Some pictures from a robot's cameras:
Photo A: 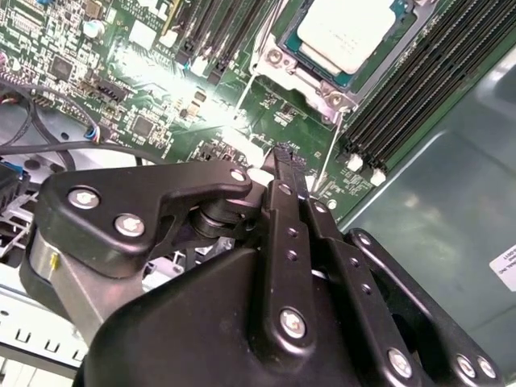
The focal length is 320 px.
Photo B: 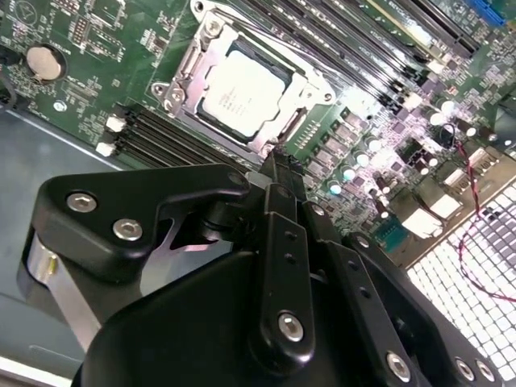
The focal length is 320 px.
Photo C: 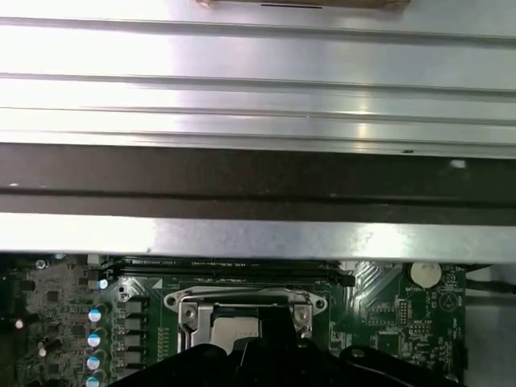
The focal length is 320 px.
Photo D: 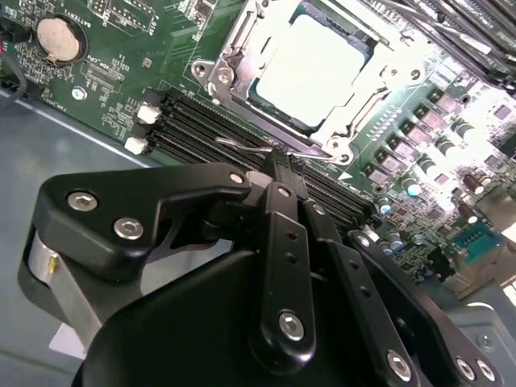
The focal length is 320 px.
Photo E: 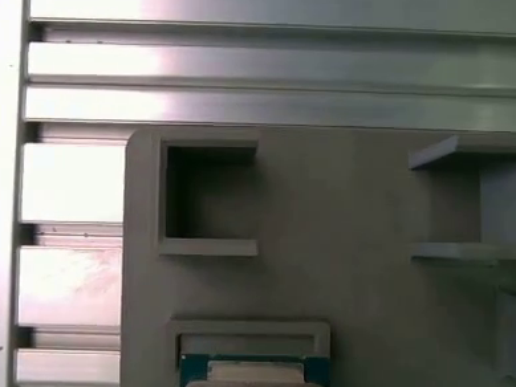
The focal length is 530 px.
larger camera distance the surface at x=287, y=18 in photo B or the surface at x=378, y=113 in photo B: The surface at x=378, y=113 in photo B.
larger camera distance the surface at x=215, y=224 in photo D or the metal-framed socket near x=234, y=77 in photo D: The metal-framed socket near x=234, y=77 in photo D.
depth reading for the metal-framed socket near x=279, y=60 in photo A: 18.6 cm.
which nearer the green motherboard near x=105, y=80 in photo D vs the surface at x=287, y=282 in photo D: The surface at x=287, y=282 in photo D.
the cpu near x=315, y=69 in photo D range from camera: 15.4 cm.
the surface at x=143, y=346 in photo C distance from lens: 19.9 cm.
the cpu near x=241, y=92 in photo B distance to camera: 19.8 cm.
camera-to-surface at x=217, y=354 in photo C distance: 10.5 cm.
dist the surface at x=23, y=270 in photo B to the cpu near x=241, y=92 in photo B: 15.2 cm.
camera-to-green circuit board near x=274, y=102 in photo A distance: 20.6 cm.
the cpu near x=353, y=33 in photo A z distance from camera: 17.6 cm.
